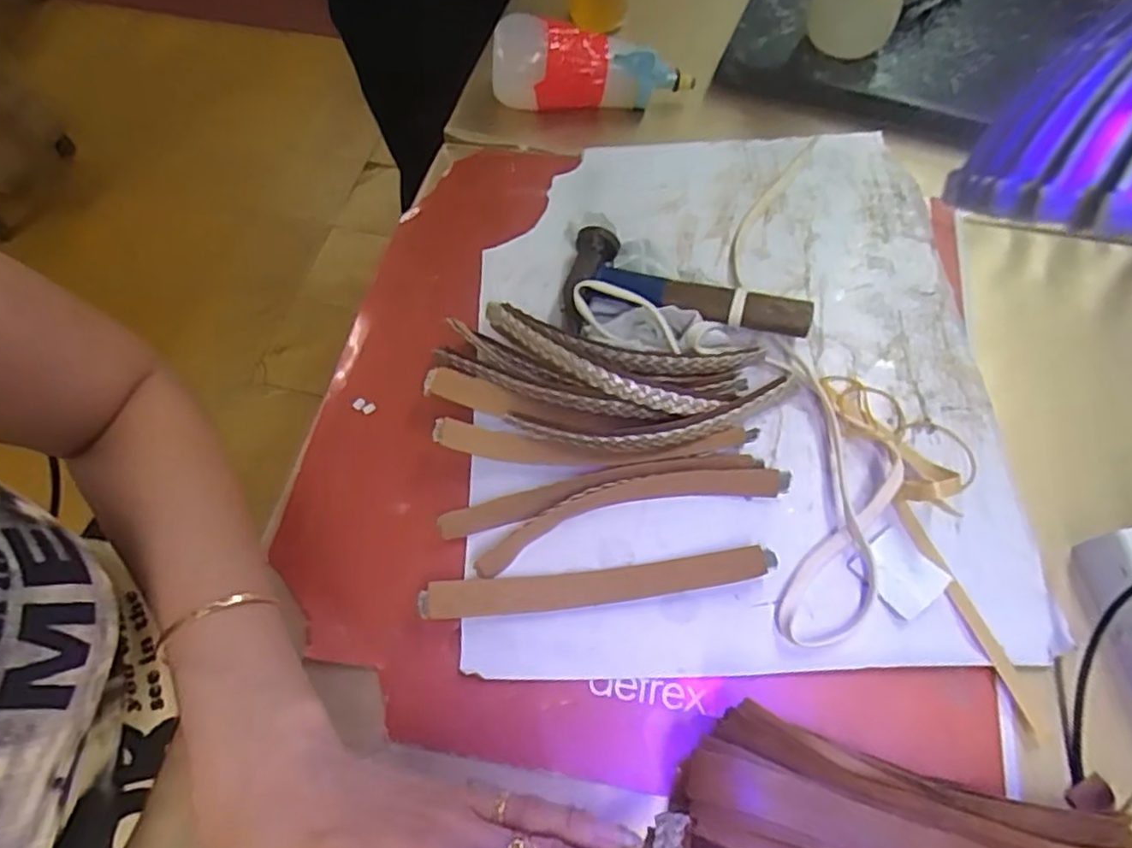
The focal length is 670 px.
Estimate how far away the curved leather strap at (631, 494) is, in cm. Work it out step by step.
Opposite edges: (474, 561), (785, 472)
Physical span: about 18.5 cm
Apparent span = sqrt((785 - 474)^2 + (561 - 472)^2) = 323 px
Distance = focal length * physical span / apparent span = 670 * 18.5 / 323 = 38.4 cm
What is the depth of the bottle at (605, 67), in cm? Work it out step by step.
Opposite edges: (490, 78), (695, 80)
Physical span: about 16.2 cm
Apparent span = sqrt((695 - 490)^2 + (80 - 78)^2) = 205 px
Distance = focal length * physical span / apparent span = 670 * 16.2 / 205 = 52.9 cm
